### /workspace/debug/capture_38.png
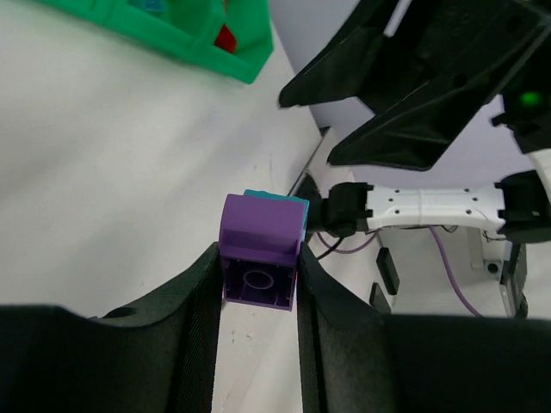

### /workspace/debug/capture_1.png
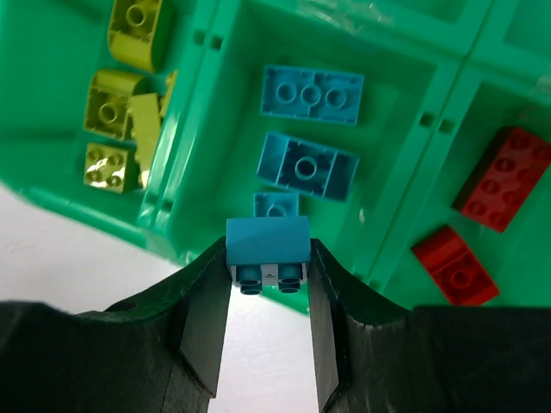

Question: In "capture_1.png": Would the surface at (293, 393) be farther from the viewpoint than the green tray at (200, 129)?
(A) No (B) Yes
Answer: (B) Yes

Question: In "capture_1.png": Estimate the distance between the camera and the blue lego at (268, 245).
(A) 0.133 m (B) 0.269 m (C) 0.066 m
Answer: (A) 0.133 m

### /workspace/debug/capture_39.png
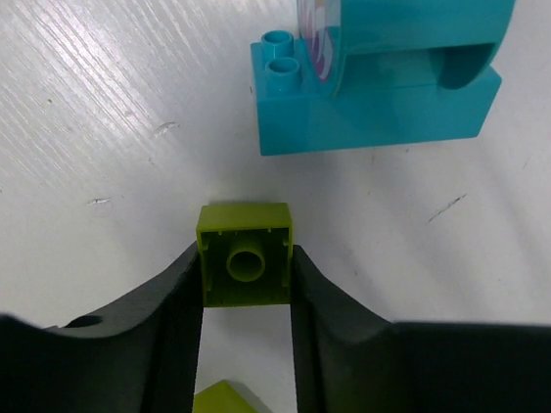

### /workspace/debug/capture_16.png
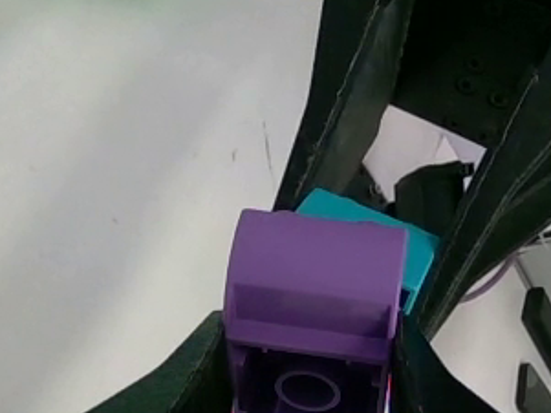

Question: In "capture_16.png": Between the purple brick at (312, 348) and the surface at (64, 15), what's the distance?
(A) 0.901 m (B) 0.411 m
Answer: (B) 0.411 m

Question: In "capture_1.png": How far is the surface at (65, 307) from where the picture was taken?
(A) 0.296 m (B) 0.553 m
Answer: (A) 0.296 m

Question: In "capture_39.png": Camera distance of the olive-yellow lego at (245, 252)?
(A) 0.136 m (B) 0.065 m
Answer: (A) 0.136 m

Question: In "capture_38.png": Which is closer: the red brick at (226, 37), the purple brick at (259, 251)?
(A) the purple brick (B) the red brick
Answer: (A) the purple brick

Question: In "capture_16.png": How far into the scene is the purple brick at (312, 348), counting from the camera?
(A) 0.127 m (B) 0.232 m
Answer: (A) 0.127 m

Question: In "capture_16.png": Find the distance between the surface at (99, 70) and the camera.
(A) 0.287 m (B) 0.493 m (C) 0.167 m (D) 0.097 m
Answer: (B) 0.493 m

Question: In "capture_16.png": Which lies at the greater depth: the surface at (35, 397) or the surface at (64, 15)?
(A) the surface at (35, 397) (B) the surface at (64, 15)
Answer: (B) the surface at (64, 15)

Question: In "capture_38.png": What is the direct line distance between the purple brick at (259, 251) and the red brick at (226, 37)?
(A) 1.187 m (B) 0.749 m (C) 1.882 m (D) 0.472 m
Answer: (D) 0.472 m

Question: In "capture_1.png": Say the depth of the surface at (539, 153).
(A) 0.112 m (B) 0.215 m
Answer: (B) 0.215 m

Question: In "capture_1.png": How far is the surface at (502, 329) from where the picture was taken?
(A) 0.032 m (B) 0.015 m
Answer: (A) 0.032 m

